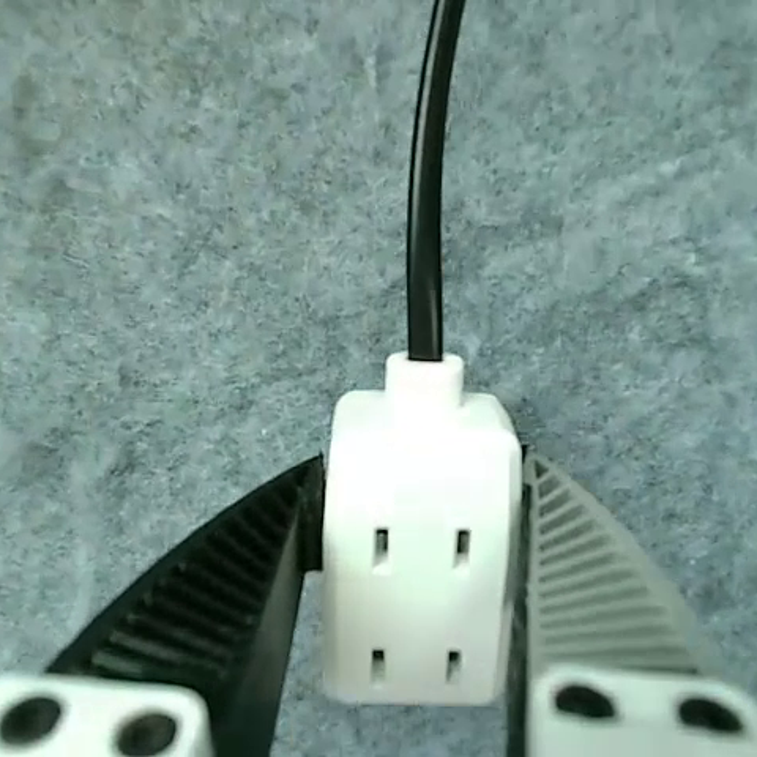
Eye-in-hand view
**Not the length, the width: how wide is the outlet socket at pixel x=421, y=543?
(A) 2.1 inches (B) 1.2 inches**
B

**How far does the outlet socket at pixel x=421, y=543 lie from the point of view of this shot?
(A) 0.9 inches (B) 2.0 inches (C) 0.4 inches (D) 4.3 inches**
D

